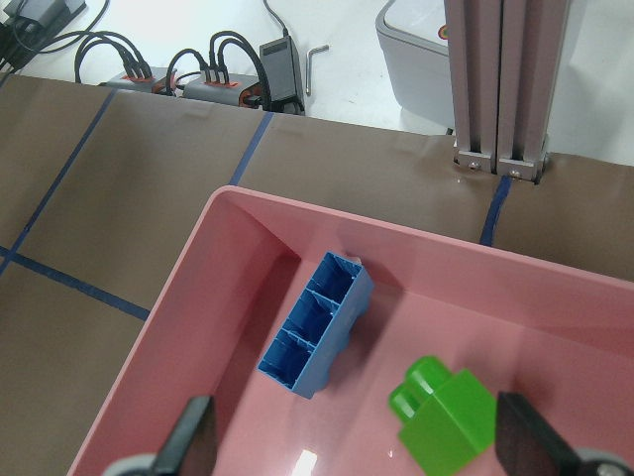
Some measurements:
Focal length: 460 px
Q1. From the camera, how far is the surface at <607, 120>? (Unit: cm) Digits only.
A1. 45.0

Q2. Which object, the surface at <279, 204> or the surface at <512, 278>, has more distance to the camera?
A2. surface at <279, 204>

Q3. Can you tell how far the surface at <540, 392> is from the camera? (Unit: cm) Digits only.
A3. 30.4

Q4. i need the depth for the surface at <390, 102>
(Unit: cm) Digits only.
A4. 54.1

